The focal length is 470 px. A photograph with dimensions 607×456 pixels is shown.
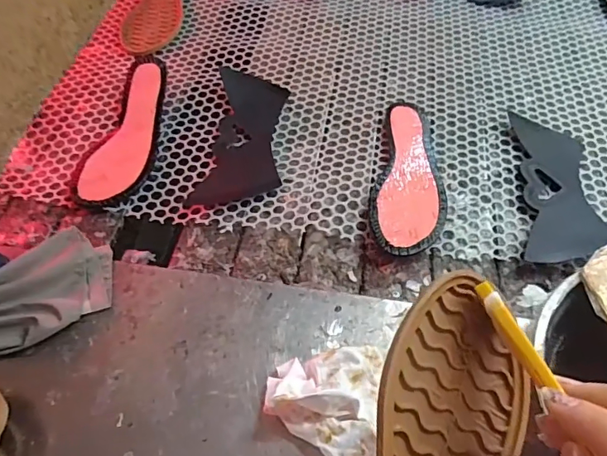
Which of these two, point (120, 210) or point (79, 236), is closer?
point (79, 236)

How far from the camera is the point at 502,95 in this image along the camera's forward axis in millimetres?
619

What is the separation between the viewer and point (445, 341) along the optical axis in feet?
0.85

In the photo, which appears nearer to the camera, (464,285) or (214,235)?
(464,285)

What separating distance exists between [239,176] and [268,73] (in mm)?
190

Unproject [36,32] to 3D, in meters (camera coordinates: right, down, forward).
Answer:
(-0.222, -0.162, 0.392)

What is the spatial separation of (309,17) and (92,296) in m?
0.53

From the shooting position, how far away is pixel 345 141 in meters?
0.57

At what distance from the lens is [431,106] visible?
60.8cm

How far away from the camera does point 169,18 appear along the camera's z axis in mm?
714

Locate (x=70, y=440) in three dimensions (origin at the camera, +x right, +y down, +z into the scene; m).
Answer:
(-0.177, 0.162, 0.360)

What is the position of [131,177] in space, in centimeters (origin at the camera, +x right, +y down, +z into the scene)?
(-19.5, -5.7, 53.4)

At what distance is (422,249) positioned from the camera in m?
0.47

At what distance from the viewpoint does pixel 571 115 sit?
0.60 meters

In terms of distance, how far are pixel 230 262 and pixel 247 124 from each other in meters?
0.20

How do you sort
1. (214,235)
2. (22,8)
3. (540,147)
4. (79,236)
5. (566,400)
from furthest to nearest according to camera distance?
(540,147) > (214,235) > (79,236) > (22,8) > (566,400)

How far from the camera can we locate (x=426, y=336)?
0.26 metres

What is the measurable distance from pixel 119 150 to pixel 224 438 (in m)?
0.36

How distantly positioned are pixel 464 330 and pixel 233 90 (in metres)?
0.46

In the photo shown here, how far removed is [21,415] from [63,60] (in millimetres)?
301

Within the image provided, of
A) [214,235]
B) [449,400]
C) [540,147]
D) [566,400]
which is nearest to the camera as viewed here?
[566,400]

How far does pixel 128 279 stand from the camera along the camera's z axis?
43.2 centimetres

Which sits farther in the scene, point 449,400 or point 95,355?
point 95,355
